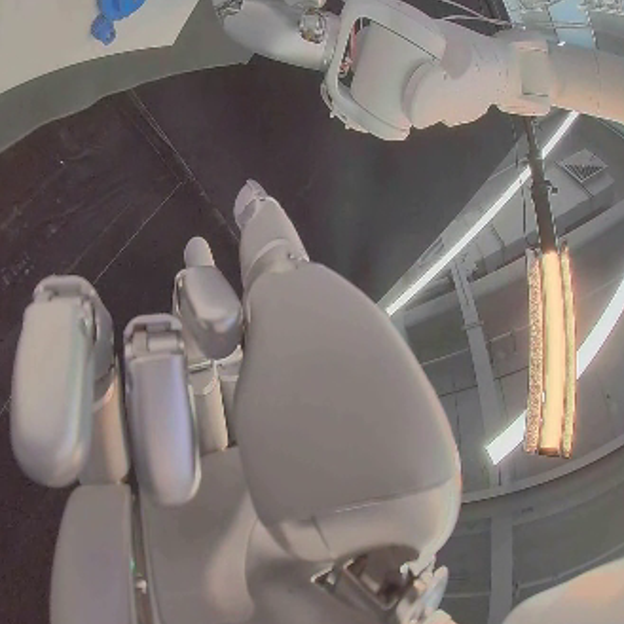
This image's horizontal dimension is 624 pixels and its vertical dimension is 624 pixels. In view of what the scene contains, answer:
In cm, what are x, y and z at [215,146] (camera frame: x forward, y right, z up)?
(86.3, -36.6, 51.8)

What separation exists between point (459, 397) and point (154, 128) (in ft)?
9.643

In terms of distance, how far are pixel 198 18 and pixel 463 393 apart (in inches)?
113.71

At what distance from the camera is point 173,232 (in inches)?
31.74

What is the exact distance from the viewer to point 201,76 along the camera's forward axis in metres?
0.721

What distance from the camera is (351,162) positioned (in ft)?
3.257

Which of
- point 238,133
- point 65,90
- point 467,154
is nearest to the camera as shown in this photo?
point 65,90

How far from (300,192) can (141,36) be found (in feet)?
2.792

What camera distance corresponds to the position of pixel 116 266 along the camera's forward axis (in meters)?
0.619

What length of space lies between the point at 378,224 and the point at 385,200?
0.327 ft

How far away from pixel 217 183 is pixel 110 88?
0.748m

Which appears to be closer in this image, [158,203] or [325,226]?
[158,203]

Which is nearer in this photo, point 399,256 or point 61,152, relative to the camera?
point 61,152

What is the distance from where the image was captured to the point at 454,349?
8.385ft

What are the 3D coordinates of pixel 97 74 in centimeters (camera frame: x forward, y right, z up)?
(17.5, -24.3, 22.4)

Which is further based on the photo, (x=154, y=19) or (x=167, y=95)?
(x=167, y=95)

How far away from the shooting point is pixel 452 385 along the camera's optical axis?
2.442 m

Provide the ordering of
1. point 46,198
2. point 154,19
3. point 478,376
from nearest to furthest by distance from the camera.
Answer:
1. point 154,19
2. point 46,198
3. point 478,376

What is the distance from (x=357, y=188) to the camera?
1.056m

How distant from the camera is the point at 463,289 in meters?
2.463

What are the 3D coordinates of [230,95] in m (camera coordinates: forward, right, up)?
(0.780, -0.284, 0.646)

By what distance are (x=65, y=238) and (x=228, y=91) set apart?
69.7 centimetres

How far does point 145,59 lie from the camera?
234 millimetres
